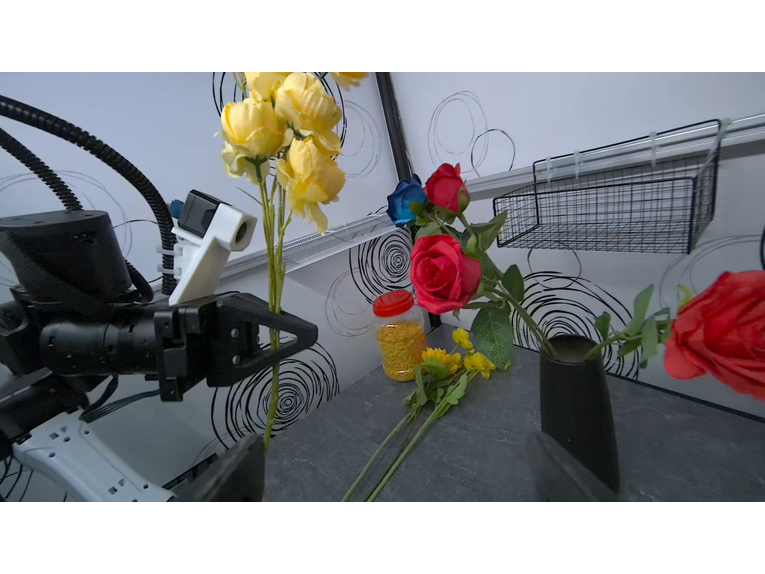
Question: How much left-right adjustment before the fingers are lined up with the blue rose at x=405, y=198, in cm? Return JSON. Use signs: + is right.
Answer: {"right_cm": 1}

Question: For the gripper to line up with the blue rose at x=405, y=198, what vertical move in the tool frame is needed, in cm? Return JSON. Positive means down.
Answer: {"down_cm": -1}

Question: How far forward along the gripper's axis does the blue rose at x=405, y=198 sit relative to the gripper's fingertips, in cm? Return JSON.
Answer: {"value_cm": 32}

